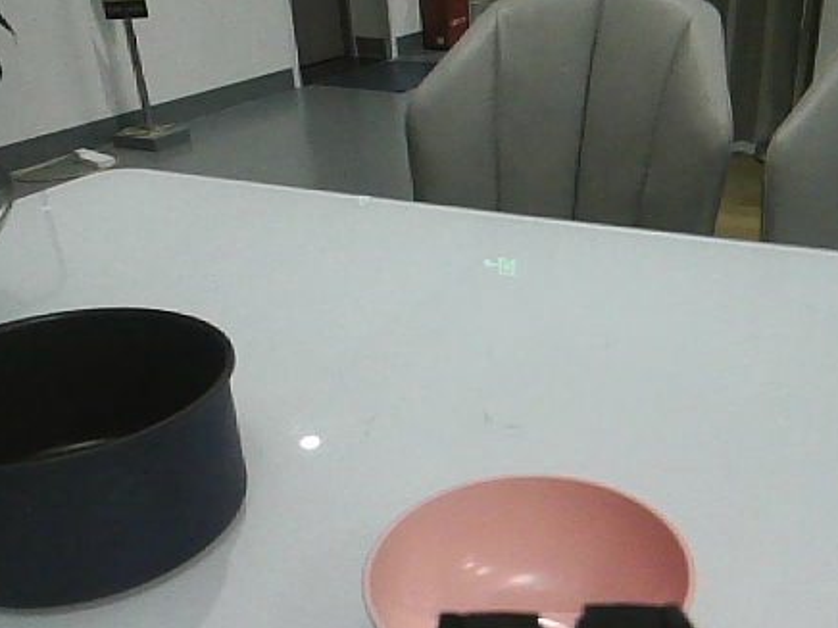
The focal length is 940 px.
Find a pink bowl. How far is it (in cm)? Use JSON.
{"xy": [516, 544], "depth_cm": 43.7}
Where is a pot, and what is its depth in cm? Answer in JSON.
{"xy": [89, 463], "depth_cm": 41.6}
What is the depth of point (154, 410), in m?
0.575
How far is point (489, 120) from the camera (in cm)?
136.9
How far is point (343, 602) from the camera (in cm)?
45.3
